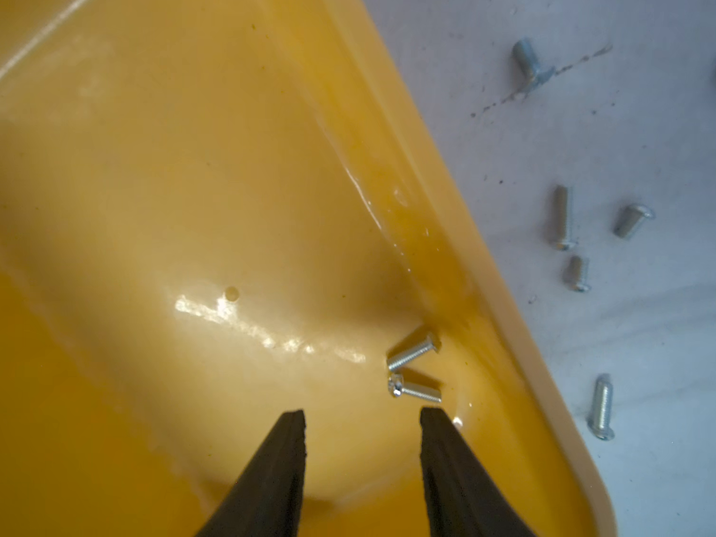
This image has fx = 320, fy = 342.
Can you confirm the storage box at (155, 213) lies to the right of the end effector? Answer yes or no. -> No
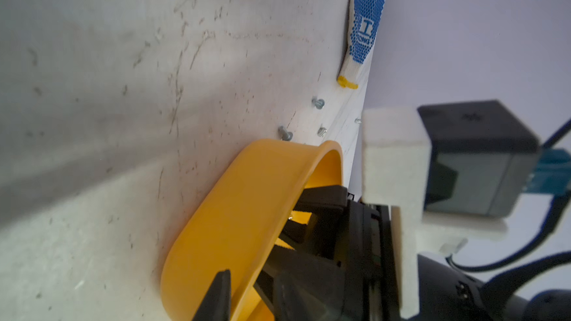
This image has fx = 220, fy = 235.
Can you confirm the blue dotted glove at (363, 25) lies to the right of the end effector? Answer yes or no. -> Yes
